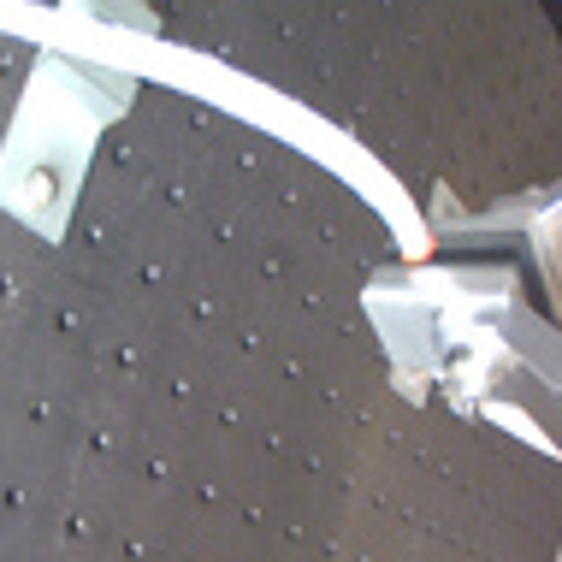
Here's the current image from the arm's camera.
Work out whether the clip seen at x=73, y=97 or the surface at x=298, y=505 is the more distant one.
The surface at x=298, y=505
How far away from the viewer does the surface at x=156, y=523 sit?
23.0 cm
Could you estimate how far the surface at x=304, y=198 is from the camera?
27.5 cm
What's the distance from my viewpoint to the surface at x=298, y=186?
27.2 cm
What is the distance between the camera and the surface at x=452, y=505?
34.9 cm
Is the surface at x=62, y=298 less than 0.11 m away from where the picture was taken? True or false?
False
